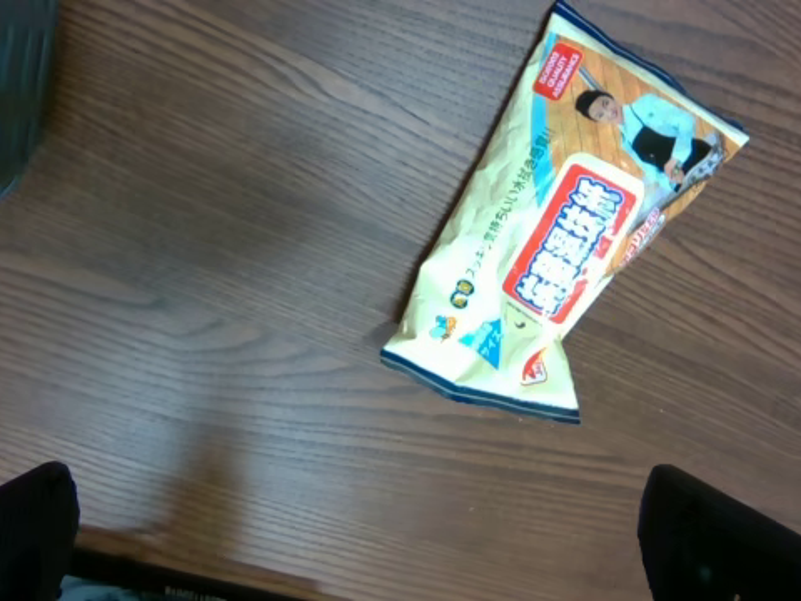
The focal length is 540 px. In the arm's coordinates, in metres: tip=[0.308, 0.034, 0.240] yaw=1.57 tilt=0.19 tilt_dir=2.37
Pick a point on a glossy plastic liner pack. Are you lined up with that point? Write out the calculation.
Glossy plastic liner pack: pixel (606, 151)
Going straight down, the gripper lands at: (296, 229)
Offset right in the picture ≈ 0.172 m
Offset up in the picture ≈ 0.048 m
Picture right, in the arm's axes = (cos(yaw), sin(yaw)) = (cos(1.57), sin(1.57)) = (0.001, 1.000)
Picture up, in the arm's axes = (-sin(yaw), cos(yaw)) = (-1.000, 0.001)
Move = offset right · picture right + offset up · picture up = 0.172 · (0.001, 1.000) + 0.048 · (-1.000, 0.001) = (-0.048, 0.172) m
Target = tip + move = (0.308, 0.034) + (-0.048, 0.172) = (0.260, 0.206) m
Distance to move = √((-0.048)² + 0.172²) = 0.179 m
Lined up (within 0.02 m)? 0.179 ≥ 0.02, so no
